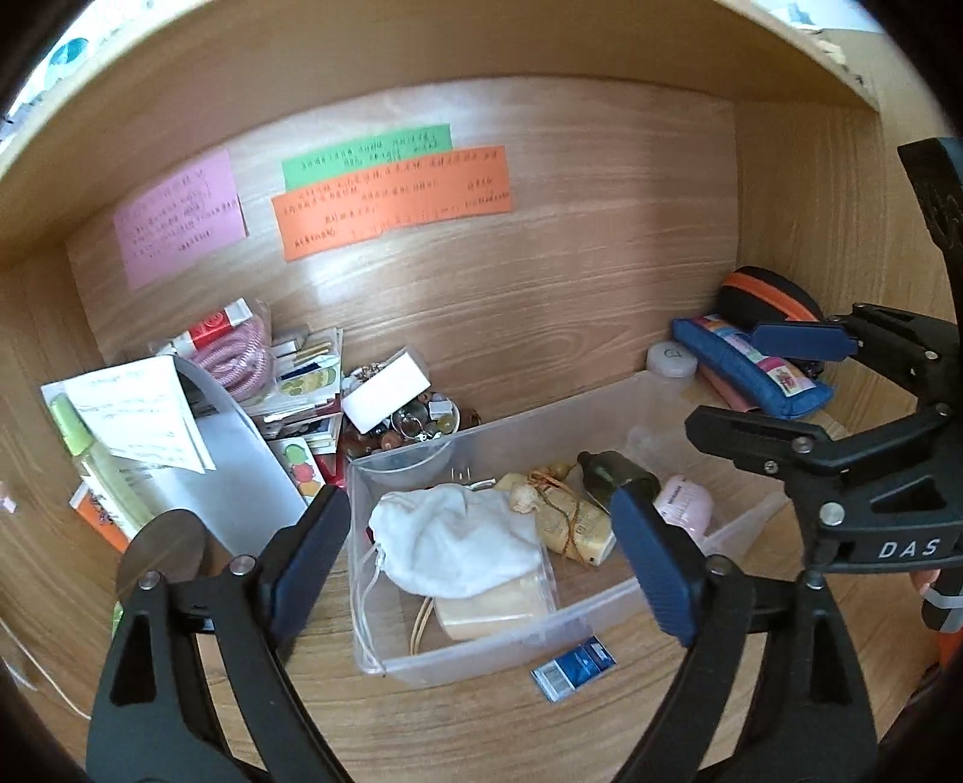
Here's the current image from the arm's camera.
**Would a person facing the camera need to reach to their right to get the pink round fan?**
no

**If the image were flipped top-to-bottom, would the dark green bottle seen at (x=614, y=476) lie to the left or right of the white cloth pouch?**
right

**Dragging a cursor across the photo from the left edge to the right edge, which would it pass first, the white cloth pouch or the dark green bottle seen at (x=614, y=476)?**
the white cloth pouch

